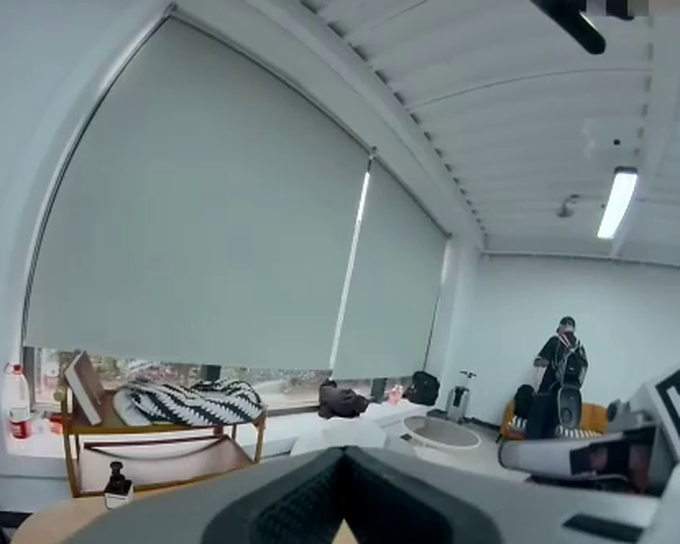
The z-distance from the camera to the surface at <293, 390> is 1.71 m.
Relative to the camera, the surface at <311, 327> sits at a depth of 1.59 m.
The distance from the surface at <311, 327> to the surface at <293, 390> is 0.56 m.
